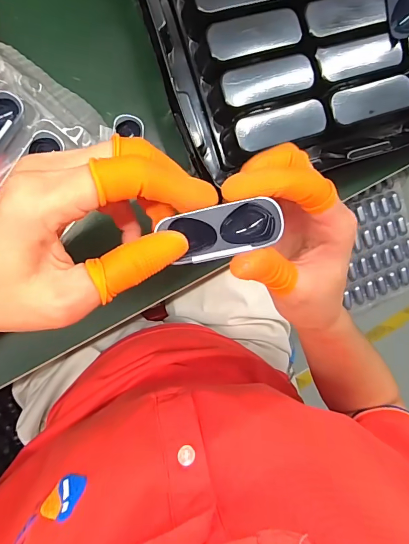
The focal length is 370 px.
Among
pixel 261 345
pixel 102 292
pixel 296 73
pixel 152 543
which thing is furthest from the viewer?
pixel 261 345

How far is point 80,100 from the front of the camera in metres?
0.273

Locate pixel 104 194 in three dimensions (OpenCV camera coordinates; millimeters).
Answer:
(-39, -31, 142)

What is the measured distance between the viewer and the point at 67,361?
489 mm

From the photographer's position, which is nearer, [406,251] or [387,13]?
[387,13]

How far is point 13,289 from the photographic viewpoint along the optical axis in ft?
0.482

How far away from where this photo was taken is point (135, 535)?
8.72 inches

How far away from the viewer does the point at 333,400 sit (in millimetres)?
372

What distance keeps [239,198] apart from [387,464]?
211 mm

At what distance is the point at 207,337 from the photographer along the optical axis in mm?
442

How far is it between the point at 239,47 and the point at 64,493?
293 millimetres

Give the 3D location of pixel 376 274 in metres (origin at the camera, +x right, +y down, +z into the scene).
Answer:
(0.482, 0.002, 1.016)

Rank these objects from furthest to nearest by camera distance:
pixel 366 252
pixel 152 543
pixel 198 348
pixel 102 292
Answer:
pixel 366 252
pixel 198 348
pixel 152 543
pixel 102 292

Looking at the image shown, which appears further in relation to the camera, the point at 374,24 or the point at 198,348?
the point at 198,348

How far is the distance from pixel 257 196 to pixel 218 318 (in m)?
0.355

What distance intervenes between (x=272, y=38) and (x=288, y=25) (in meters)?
0.014

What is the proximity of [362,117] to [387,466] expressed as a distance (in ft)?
0.774

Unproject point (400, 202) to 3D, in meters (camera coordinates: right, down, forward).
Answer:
(0.558, -0.201, 1.006)

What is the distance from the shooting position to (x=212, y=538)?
210 mm

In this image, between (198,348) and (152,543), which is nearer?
(152,543)

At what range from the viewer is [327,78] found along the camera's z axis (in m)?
0.237

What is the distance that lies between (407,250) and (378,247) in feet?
0.301

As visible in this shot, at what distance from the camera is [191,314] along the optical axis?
1.729 feet
